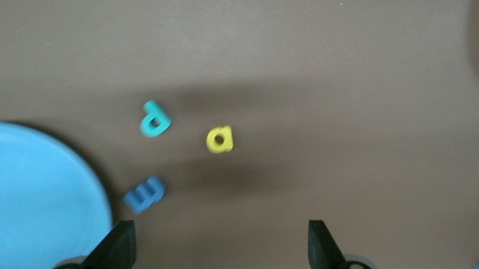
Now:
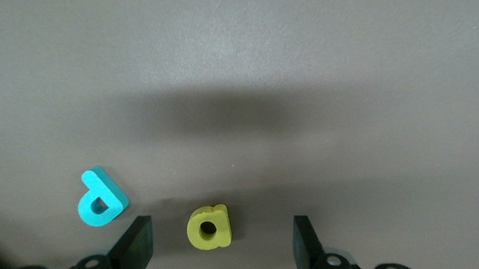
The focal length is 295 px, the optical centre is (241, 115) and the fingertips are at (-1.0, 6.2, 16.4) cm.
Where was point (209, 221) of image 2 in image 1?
[220, 134]
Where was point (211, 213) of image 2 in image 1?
[222, 130]
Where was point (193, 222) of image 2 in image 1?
[210, 134]
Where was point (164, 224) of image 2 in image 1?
[192, 138]
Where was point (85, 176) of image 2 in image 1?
[145, 106]
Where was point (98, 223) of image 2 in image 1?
[152, 135]
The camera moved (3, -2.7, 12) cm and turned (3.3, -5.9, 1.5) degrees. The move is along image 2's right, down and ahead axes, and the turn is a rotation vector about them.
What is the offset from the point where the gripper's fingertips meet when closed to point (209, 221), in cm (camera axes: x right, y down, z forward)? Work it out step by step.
Same point in image 1: (220, 134)
Lens distortion: small
Corrected for the turn = (220, 134) rotated by (-3.3, 5.9, -1.5) degrees = (251, 151)
Disparity in y = 151 - 221 = -70 px
Pixels from centre = 151 - 115 = 36 px
Depth = (focal length · move down - pixels from centre · move ahead) / disparity = (295 · (-2.7) - 36 · 12) / (-70) = (-796.5 - 432) / (-70) = -1228.5 / (-70) = 17.6 cm
Right of the camera = (x - centre x) · depth / focal length = (209 - 241) · 17.6 / 295 = -1.9 cm
Down from the camera = (y - centre y) · depth / focal length = (221 - 115) · 17.6 / 295 = 6.3 cm
From the fingertips = (right, down, depth) - fingertips = (-1.9, 6.3, 17.6) - (-1.0, 6.2, 16.4) = (-0.9, 0.1, 1.2) cm
Would the fingertips close on that exact spot? maybe
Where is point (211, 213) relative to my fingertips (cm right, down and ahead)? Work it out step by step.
Same point in image 1: (222, 130)
Lens distortion: small
Corrected for the turn = (222, 130) rotated by (-3.3, 5.9, -1.5) degrees = (253, 147)
Disparity in y = 147 - 213 = -66 px
Pixels from centre = 147 - 115 = 32 px
Depth = (focal length · move down - pixels from centre · move ahead) / disparity = (295 · (-2.7) - 32 · 12) / (-66) = (-796.5 - 384) / (-66) = -1180.5 / (-66) = 17.9 cm
Right of the camera = (x - centre x) · depth / focal length = (211 - 241) · 17.9 / 295 = -1.8 cm
Down from the camera = (y - centre y) · depth / focal length = (213 - 115) · 17.9 / 295 = 5.9 cm
From the fingertips = (right, down, depth) - fingertips = (-1.8, 5.9, 17.9) - (-1.0, 6.2, 16.4) = (-0.8, -0.3, 1.5) cm
Would the fingertips close on that exact spot? maybe
